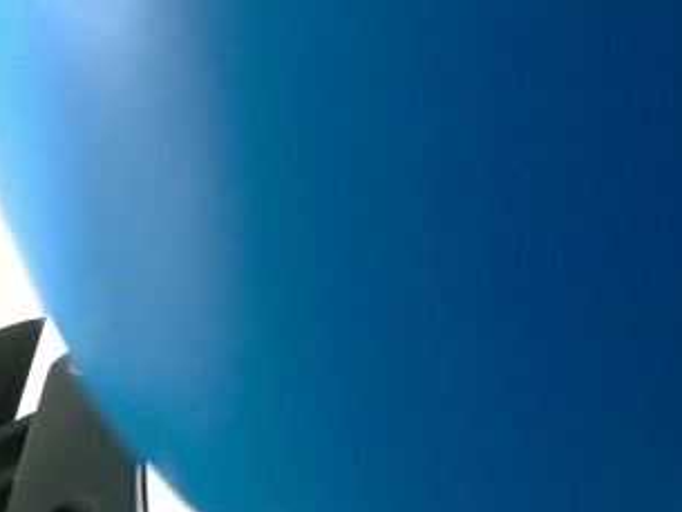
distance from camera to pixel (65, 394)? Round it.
roughly 7 centimetres

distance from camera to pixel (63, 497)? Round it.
roughly 6 centimetres

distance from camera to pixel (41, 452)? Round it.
roughly 6 centimetres

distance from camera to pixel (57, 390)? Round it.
roughly 7 centimetres

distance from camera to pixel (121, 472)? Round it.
roughly 6 centimetres

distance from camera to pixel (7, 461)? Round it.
roughly 7 centimetres

